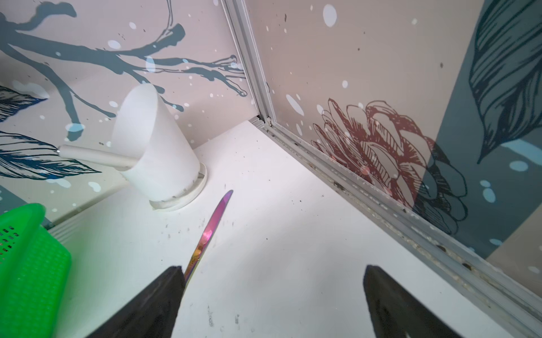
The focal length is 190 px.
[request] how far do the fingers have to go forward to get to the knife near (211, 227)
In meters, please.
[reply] Close to 0.167 m.
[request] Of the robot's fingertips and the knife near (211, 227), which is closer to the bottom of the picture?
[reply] The robot's fingertips are nearer the bottom of the picture than the knife near (211, 227).
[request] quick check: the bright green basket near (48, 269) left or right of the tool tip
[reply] Left, judging by the image.
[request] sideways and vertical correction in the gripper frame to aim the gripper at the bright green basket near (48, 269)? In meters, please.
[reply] It's 0.317 m left and 0.152 m down in the gripper's frame.
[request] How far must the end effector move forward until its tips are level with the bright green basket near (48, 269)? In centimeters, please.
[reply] Roughly 11.5 cm ahead of the tips.
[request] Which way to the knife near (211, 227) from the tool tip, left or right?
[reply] Left, I think.
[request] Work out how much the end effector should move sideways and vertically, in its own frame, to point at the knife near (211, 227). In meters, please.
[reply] To center the knife near (211, 227) on the tool axis, the gripper moves 0.096 m left and 0.126 m down.
